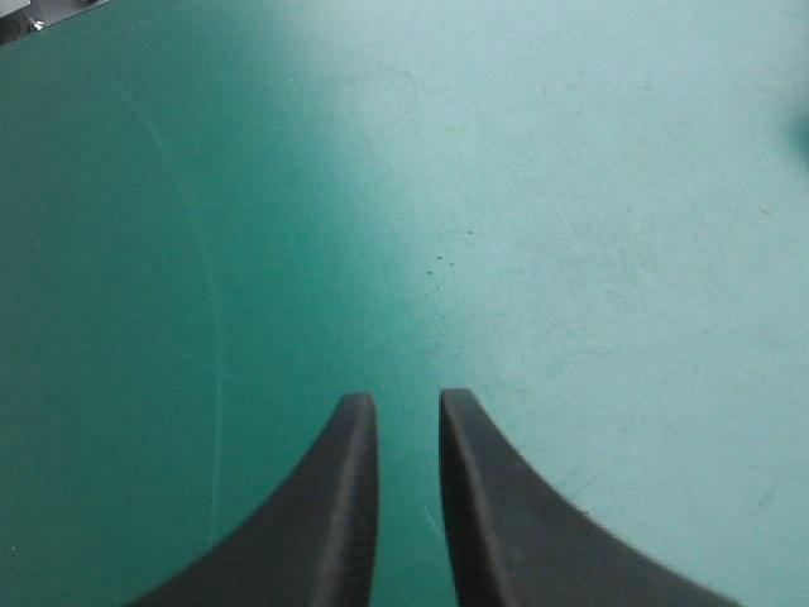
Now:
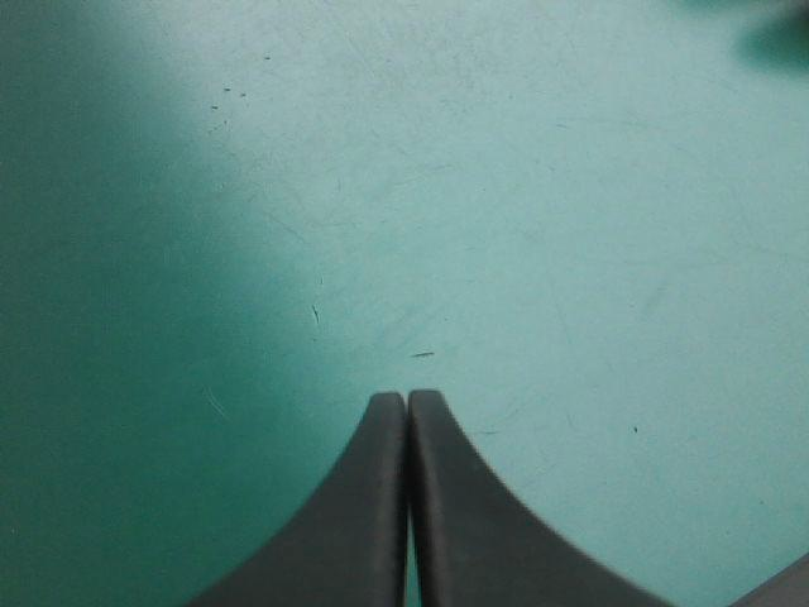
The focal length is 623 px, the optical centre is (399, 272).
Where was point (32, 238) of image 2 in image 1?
[301, 365]
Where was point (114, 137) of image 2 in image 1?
[356, 288]
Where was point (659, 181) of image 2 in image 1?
[783, 396]
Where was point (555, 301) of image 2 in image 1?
[687, 487]
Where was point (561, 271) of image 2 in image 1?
[694, 462]
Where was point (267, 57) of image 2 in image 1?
[470, 232]
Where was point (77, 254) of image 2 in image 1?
[332, 384]
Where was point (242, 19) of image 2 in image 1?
[451, 194]
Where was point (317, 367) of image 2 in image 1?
hidden
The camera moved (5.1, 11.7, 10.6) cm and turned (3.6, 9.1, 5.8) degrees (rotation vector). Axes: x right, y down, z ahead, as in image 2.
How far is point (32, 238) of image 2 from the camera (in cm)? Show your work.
In image 1: (301, 365)
Lens distortion: small
With the camera's turn undone = (301, 365) rotated by (-3.6, -9.1, -5.8) degrees = (207, 425)
Shift in y = 425 − 238 = 187 px
Pixels from centre = 425 − 272 = 153 px
Depth = (focal length × move down − pixels from centre × move ahead) / shift = (623 × 11.7 − 153 × 10.6) / 187 = (7289.1 − 1621.8) / 187 = 5667.3 / 187 = 30.3 cm
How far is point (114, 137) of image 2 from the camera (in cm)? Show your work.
In image 1: (356, 288)
Lens distortion: small
With the camera's turn undone = (356, 288) rotated by (-3.6, -9.1, -5.8) degrees = (258, 338)
Shift in y = 338 − 137 = 201 px
Pixels from centre = 338 − 272 = 66 px
Depth = (focal length × move down − pixels from centre × move ahead) / shift = (623 × 11.7 − 66 × 10.6) / 201 = (7289.1 − 699.6) / 201 = 6589.5 / 201 = 32.8 cm
